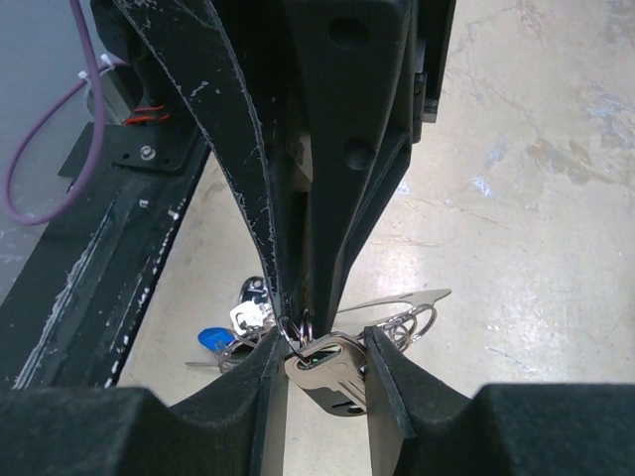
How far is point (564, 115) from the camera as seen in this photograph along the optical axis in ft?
1.28

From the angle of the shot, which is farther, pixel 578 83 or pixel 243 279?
pixel 578 83

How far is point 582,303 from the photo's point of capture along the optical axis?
1.003 feet

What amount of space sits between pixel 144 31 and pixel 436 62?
85mm

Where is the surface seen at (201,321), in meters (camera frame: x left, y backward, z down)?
(0.087, -0.329, 0.064)

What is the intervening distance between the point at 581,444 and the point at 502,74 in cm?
46.2

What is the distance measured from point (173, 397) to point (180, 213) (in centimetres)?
15.2

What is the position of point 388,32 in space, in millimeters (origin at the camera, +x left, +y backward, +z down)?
(-13, -77, -37)

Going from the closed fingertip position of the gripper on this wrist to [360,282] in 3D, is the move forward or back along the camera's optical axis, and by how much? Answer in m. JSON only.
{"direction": "forward", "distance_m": 0.184}

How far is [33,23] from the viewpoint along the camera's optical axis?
518 millimetres

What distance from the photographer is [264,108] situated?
10.5 centimetres

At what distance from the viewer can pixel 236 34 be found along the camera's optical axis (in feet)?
0.29

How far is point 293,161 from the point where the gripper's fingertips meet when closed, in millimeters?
57

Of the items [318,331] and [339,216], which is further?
[318,331]

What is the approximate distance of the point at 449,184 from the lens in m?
0.37

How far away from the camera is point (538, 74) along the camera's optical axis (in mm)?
419

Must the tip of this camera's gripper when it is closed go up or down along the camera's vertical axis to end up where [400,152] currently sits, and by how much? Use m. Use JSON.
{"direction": "up", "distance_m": 0.061}

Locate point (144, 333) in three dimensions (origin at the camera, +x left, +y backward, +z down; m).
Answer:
(0.131, -0.329, 0.072)

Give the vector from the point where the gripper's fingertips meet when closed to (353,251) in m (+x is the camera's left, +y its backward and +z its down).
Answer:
(-0.010, -0.014, -0.023)

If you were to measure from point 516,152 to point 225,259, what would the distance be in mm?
269

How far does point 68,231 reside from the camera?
37.2 cm

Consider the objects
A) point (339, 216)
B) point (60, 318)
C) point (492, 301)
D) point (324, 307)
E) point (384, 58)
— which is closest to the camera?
point (384, 58)

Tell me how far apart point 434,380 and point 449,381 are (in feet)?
0.73

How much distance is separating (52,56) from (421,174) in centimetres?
42.6

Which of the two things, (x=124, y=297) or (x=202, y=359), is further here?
(x=124, y=297)

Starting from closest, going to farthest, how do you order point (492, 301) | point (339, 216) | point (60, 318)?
point (339, 216), point (492, 301), point (60, 318)

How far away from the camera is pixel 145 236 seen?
36.7 cm
